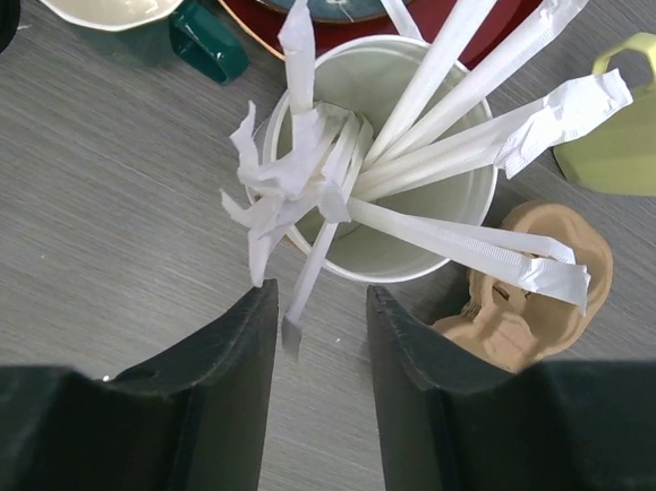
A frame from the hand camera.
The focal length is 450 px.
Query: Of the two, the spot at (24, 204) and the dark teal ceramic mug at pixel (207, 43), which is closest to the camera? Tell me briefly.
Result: the dark teal ceramic mug at pixel (207, 43)
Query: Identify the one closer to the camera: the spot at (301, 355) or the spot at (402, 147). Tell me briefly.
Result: Should be the spot at (402, 147).
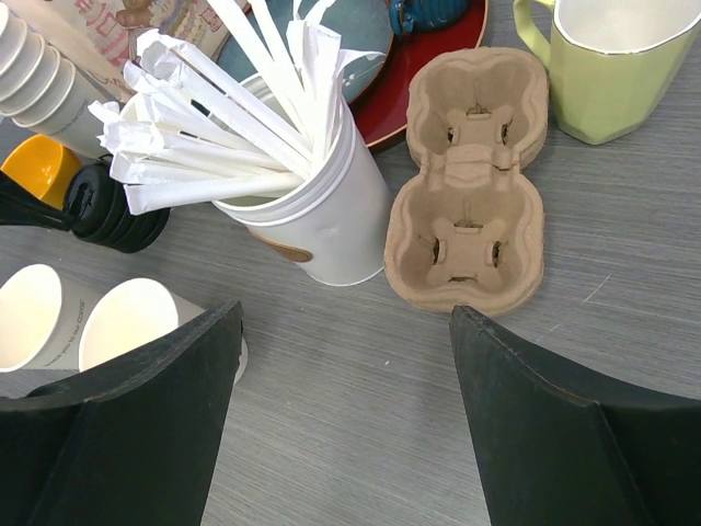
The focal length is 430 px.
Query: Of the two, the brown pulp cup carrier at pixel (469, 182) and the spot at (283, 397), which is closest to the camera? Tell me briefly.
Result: the brown pulp cup carrier at pixel (469, 182)
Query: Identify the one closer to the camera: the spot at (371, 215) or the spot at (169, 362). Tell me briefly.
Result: Should be the spot at (169, 362).
